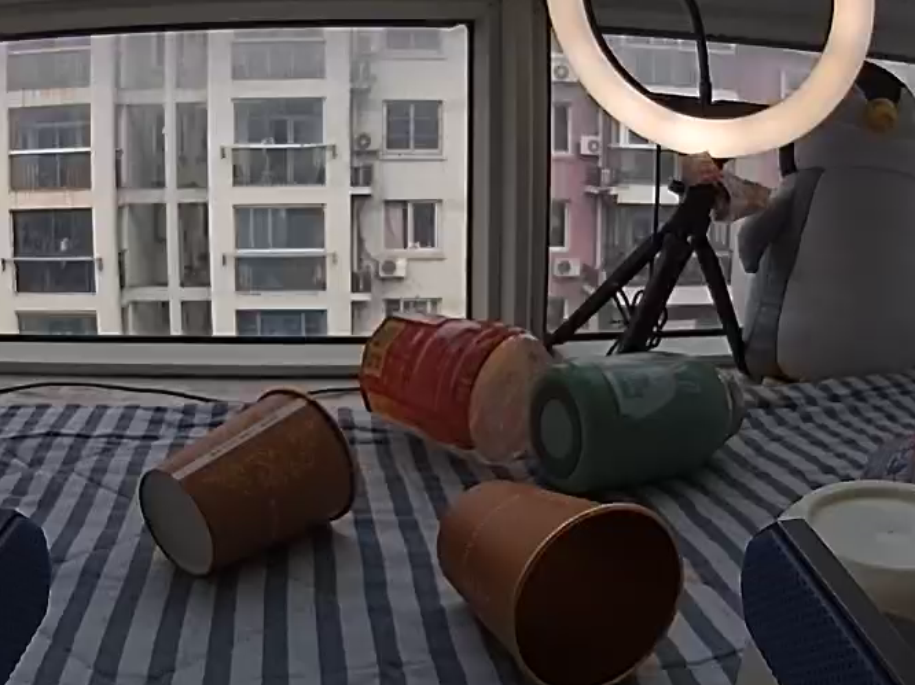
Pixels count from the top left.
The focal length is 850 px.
Q1. Which way should a virtual pan shift the view, left or right, so that the brown cup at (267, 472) drifts toward the centre?
A1. left

Q2. If the camera turned away from the brown cup by mistake, from which edge of the view would the brown cup leave, right or left?
A2. left

